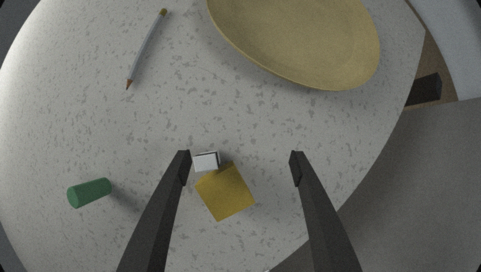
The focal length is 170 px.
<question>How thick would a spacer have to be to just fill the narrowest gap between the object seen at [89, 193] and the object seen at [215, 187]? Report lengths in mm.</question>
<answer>127</answer>
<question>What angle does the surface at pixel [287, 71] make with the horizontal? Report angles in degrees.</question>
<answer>27</answer>
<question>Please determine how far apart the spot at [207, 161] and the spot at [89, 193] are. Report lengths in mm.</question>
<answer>146</answer>
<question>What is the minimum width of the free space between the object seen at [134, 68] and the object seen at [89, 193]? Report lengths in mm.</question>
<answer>118</answer>
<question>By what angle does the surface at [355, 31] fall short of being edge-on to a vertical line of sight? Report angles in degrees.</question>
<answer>67</answer>
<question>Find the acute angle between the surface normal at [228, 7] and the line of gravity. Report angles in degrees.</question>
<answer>21</answer>
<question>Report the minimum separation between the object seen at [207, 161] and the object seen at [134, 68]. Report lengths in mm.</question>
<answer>125</answer>
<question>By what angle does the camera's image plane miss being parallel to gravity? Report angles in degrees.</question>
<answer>85</answer>
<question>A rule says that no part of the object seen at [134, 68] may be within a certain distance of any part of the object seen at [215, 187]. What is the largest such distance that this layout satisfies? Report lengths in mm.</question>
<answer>143</answer>
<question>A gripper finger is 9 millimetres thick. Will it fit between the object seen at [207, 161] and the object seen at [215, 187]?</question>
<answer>No.</answer>
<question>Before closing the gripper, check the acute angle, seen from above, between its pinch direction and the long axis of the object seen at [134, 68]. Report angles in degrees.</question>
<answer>76</answer>
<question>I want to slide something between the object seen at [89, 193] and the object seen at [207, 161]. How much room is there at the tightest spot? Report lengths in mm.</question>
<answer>134</answer>
